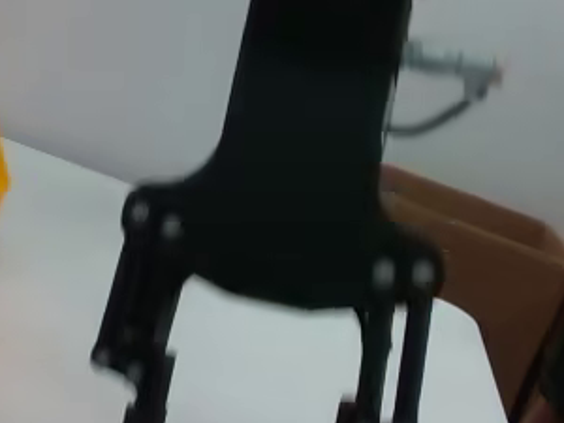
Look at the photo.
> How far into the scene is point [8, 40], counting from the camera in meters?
roughly 0.85 m
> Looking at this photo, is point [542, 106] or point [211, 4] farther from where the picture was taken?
point [542, 106]
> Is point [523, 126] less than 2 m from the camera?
no
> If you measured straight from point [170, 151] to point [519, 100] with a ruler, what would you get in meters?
roughly 2.07 m
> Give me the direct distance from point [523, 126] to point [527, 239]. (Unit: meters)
roughly 0.27 m
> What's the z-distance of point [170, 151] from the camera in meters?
roughly 0.88 m
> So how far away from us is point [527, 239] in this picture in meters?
roughly 2.83 m
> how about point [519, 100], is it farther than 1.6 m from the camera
yes
